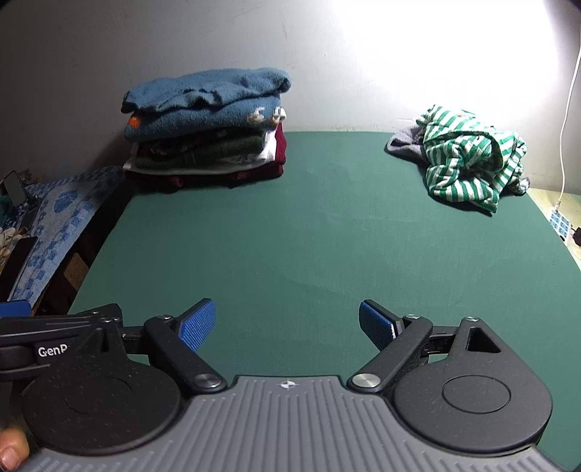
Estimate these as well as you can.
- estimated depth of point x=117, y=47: 39.7 centimetres
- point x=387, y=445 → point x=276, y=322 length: 22.8 centimetres
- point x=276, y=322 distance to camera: 25.8 centimetres
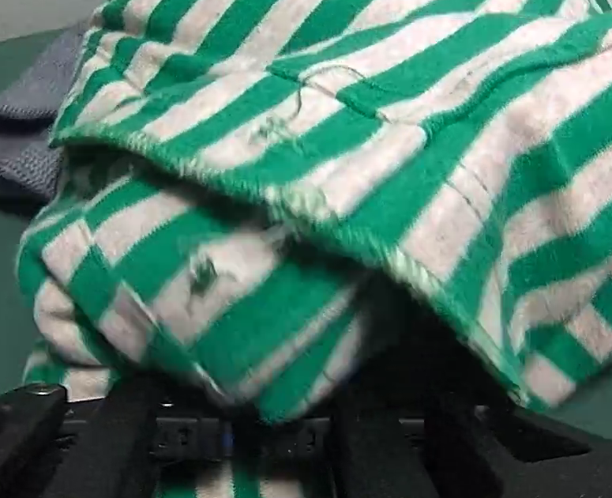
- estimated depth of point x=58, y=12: 28.8 centimetres
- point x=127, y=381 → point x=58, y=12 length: 27.0 centimetres
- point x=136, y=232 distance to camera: 8.9 centimetres
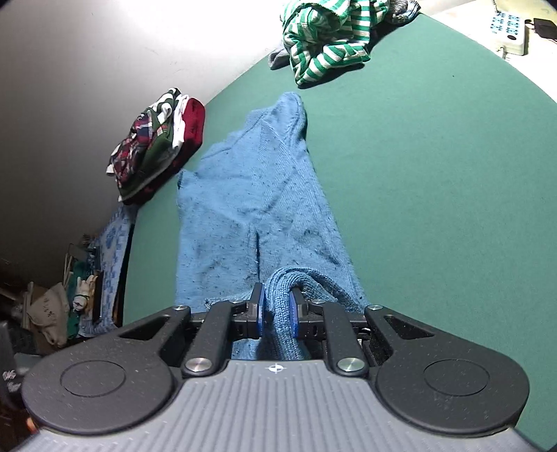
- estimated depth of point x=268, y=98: 43.5 centimetres
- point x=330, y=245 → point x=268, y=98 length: 34.0 centimetres
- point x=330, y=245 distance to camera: 21.4 centimetres
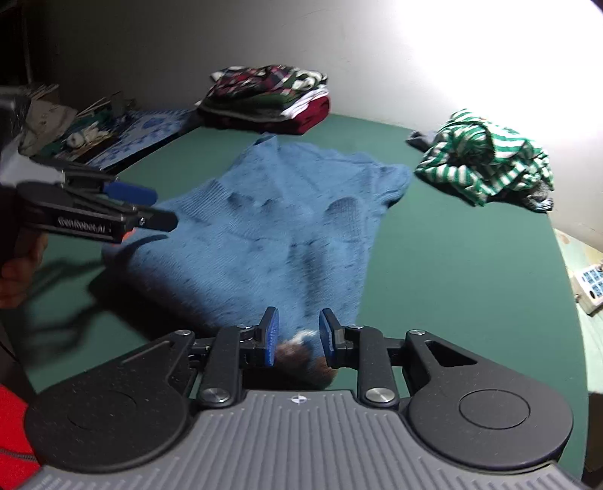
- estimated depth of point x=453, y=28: 41.1 centimetres
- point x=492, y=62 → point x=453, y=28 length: 11.5 centimetres
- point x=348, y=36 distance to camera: 53.2 centimetres
